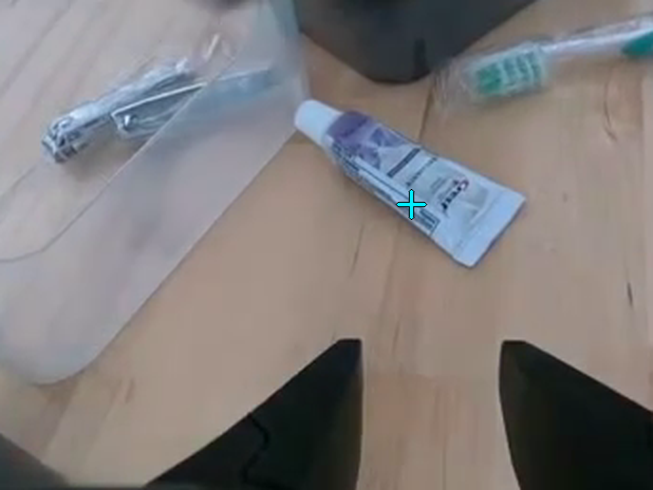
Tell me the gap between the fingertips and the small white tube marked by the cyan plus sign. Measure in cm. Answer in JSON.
{"estimate_cm": 13.6}
